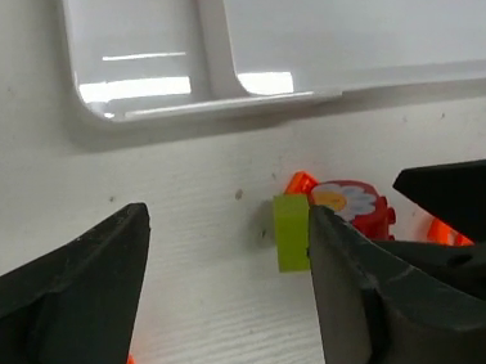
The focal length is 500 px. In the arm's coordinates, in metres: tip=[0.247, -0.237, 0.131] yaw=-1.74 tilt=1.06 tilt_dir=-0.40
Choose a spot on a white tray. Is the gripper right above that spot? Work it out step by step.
White tray: pixel (284, 5)
Going straight down, the gripper lands at: (154, 219)
Offset right in the picture ≈ 0.076 m
Offset up in the picture ≈ 0.128 m
Picture right, in the arm's axes = (cos(yaw), sin(yaw)) = (cos(-1.74), sin(-1.74)) = (-0.168, -0.986)
Picture up, in the arm's axes = (-sin(yaw), cos(yaw)) = (0.986, -0.168)
Move = offset right * picture right + offset up * picture up = 0.076 * (-0.168, -0.986) + 0.128 * (0.986, -0.168) = (0.113, -0.096) m
Goal = tip + move = (0.247, -0.237) + (0.113, -0.096) = (0.360, -0.333) m
Distance to move = sqrt(0.113^2 + (-0.096)^2) = 0.148 m
Lined up (within 0.02 m)? 0.148 >= 0.02, so no
